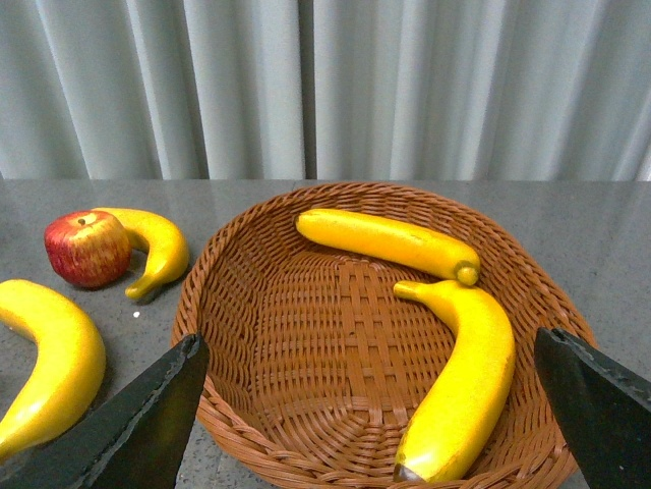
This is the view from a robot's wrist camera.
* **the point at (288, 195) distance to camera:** 419mm
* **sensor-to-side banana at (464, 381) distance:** 235mm
